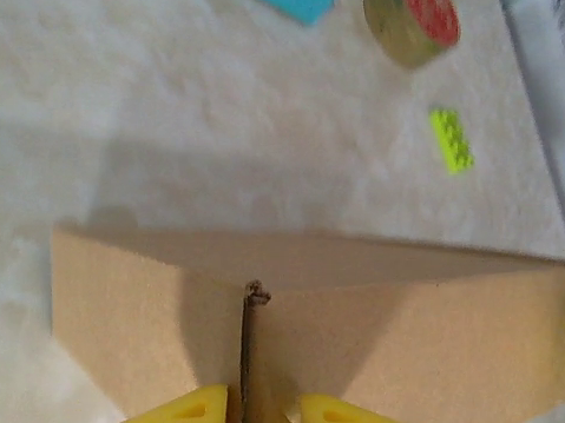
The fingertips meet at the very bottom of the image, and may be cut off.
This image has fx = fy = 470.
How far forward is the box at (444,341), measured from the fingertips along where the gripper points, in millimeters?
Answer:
About 31 mm.
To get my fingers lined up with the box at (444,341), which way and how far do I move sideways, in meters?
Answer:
Right: 0.047 m.
